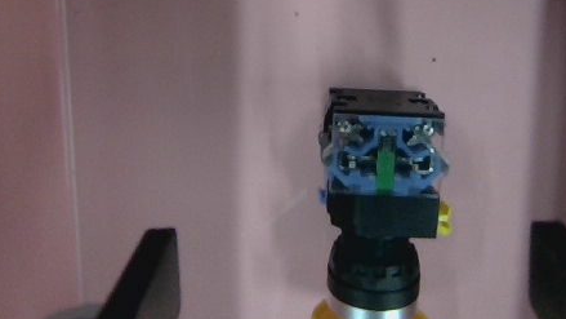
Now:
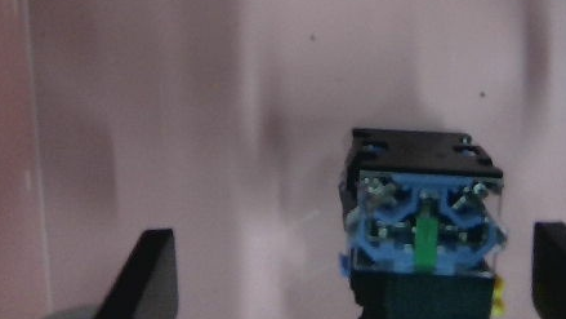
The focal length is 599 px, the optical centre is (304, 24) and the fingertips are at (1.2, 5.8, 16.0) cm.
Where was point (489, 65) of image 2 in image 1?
[438, 35]
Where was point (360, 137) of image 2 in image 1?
[334, 93]
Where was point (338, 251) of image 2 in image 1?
[318, 192]
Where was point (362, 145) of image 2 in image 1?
[336, 98]
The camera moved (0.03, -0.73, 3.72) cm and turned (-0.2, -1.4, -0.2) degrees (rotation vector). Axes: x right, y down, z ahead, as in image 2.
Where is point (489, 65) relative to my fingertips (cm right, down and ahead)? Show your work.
In image 1: (438, 35)
Lens distortion: small
With the camera's turn undone = (438, 35) rotated by (0.2, 1.4, 0.2) degrees = (453, 33)
Disparity in x = 453 − 489 = -36 px
Pixels from centre = 453 − 304 = 149 px
Depth = (focal length × move right − pixels from centre × move ahead) ÷ disparity = (599 × 0.03 − 149 × 3.72) ÷ (-36) = (17.97 − 554.28) ÷ (-36) = -536.31 ÷ (-36) = 14.9 cm
Right of the camera = (x − centre x) × depth ÷ focal length = (489 − 304) × 14.9 ÷ 599 = 4.6 cm
Down from the camera = (y − centre y) × depth ÷ focal length = (65 − 24) × 14.9 ÷ 599 = 1.0 cm
Offset = (right, down, depth) − fingertips = (4.6, 1.0, 14.9) − (1.2, 5.8, 16.0) = (3.4, -4.8, -1.1) cm
Between the fingers? no
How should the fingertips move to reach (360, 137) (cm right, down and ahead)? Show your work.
In image 1: (334, 93)
Lens distortion: small
With the camera's turn undone = (334, 93) rotated by (0.2, 1.4, 0.2) degrees = (348, 91)
Disparity in y = 91 − 137 = -46 px
Pixels from centre = 91 − 24 = 67 px
Depth = (focal length × move down − pixels from centre × move ahead) ÷ disparity = (599 × (-0.73) − 67 × 3.72) ÷ (-46) = (-437.27 − 249.24) ÷ (-46) = -686.51 ÷ (-46) = 14.9 cm
Right of the camera = (x − centre x) × depth ÷ focal length = (360 − 304) × 14.9 ÷ 599 = 1.4 cm
Down from the camera = (y − centre y) × depth ÷ focal length = (137 − 24) × 14.9 ÷ 599 = 2.8 cm
Offset = (right, down, depth) − fingertips = (1.4, 2.8, 14.9) − (1.2, 5.8, 16.0) = (0.2, -3.0, -1.1) cm
Between the fingers? no
